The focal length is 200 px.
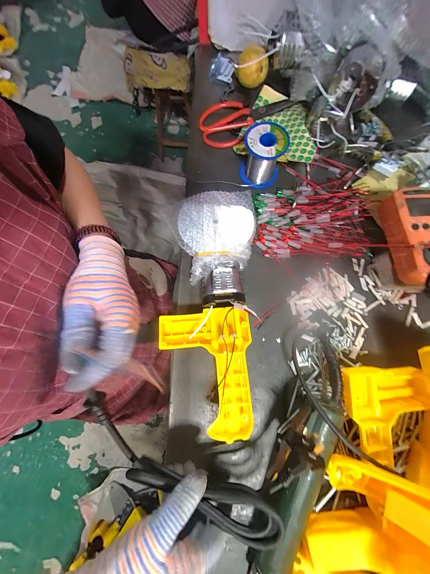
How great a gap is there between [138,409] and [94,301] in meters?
0.305

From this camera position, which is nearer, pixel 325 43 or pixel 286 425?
pixel 286 425

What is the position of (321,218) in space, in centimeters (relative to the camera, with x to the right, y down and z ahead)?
(16.7, -10.7, 31.2)

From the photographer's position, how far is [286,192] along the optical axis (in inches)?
13.11

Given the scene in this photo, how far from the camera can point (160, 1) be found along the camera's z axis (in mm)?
693

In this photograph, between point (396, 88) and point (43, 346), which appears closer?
point (43, 346)

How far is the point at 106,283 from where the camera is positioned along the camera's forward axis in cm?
19.5

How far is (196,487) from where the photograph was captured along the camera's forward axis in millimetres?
197

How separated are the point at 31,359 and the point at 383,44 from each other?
21.23 inches

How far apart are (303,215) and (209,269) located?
17.9 cm

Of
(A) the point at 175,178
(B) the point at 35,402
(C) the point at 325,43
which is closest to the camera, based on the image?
(B) the point at 35,402

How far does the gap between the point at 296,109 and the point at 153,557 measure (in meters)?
0.594

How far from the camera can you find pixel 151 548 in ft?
0.543

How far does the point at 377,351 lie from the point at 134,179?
143.9 centimetres

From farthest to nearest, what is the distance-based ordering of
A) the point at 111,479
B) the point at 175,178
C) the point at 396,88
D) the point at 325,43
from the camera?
1. the point at 175,178
2. the point at 111,479
3. the point at 396,88
4. the point at 325,43

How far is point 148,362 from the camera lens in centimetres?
37.0

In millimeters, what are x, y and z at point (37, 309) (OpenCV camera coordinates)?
(-157, 20, 176)

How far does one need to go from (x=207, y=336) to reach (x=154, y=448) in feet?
3.164

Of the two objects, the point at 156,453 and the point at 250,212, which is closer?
the point at 250,212

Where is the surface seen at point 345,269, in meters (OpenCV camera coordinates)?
(0.203, -0.028, 0.308)

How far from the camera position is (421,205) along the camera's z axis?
0.268 metres

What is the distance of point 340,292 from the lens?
0.983ft

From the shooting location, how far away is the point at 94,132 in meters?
1.461
